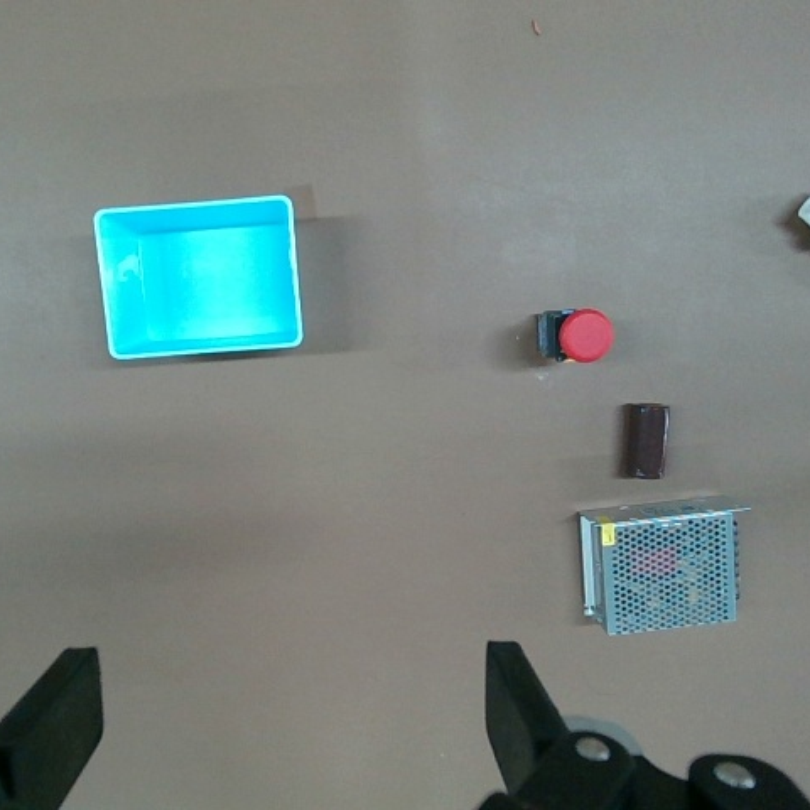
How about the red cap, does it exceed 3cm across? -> yes
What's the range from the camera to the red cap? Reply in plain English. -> In camera coordinates, the red cap has a depth of 47.5cm.
